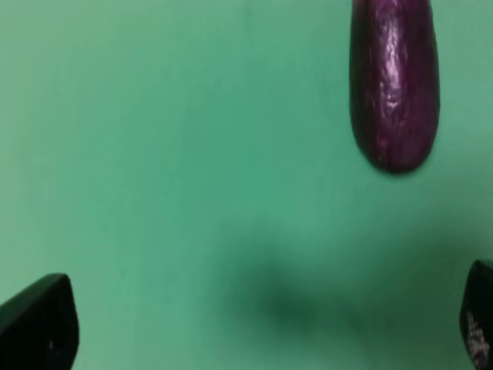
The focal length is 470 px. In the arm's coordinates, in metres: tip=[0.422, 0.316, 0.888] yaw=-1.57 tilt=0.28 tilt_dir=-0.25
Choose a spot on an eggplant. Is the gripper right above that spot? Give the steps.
Eggplant: at (394, 79)
Spot straight below the gripper: (236, 205)
Offset right in the picture: about 0.081 m
Offset up in the picture: about 0.069 m
Picture right, in the arm's axes = (cos(yaw), sin(yaw)) = (cos(-1.57), sin(-1.57)) = (0.001, -1.000)
Picture up, in the arm's axes = (-sin(yaw), cos(yaw)) = (1.000, 0.001)
Move = offset right * picture right + offset up * picture up = 0.081 * (0.001, -1.000) + 0.069 * (1.000, 0.001) = (0.069, -0.081) m
Target = tip + move = (0.422, 0.316) + (0.069, -0.081) = (0.491, 0.235) m
Length of the move = sqrt(0.069^2 + (-0.081)^2) = 0.106 m
Lined up (within 0.02 m)? 0.106 >= 0.02, so no
